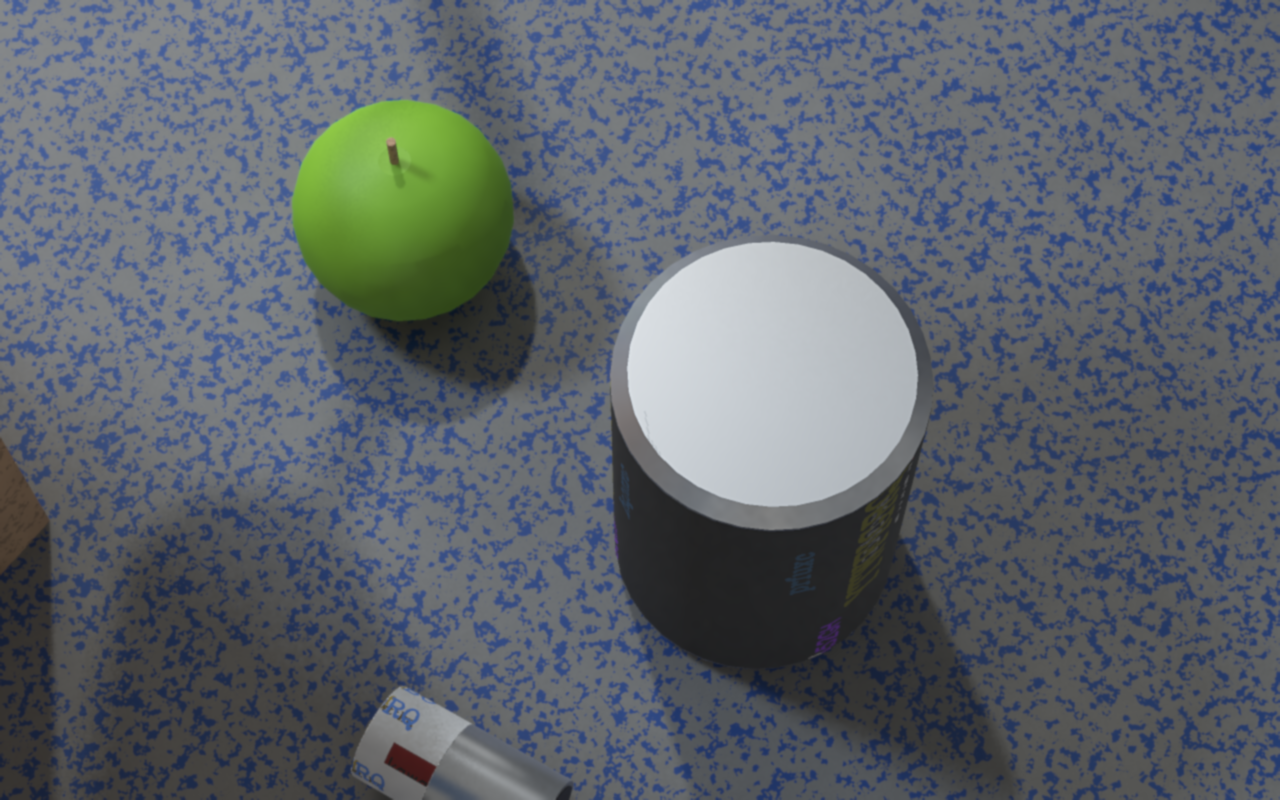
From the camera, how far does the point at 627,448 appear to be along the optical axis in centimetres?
58.0

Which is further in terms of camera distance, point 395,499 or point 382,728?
point 395,499

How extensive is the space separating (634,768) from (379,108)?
18.6 cm

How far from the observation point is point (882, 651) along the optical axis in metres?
0.67

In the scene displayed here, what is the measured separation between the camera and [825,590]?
0.62 meters

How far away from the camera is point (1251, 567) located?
68.0 centimetres

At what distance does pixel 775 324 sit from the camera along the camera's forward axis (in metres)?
0.59

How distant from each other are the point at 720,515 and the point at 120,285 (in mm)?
224

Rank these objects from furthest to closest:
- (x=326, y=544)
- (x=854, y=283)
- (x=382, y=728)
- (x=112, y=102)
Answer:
(x=112, y=102), (x=326, y=544), (x=382, y=728), (x=854, y=283)

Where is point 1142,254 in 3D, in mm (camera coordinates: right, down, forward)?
(141, -41, 717)

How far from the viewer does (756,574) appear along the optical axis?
23.54 inches

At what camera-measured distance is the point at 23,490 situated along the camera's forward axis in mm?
661

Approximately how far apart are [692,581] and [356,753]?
9.7cm

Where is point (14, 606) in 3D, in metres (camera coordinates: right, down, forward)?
(-0.165, 0.054, 0.675)

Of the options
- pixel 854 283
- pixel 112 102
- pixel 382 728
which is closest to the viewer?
pixel 854 283

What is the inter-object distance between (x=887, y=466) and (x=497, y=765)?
132mm

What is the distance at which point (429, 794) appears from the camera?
0.63m

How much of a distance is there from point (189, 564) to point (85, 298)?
0.09m

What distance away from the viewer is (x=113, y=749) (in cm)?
66.0

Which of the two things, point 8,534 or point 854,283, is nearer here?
point 854,283

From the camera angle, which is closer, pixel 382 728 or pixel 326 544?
pixel 382 728

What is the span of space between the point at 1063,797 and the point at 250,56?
0.31 m

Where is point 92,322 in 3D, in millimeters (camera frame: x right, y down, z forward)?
(-152, -21, 709)
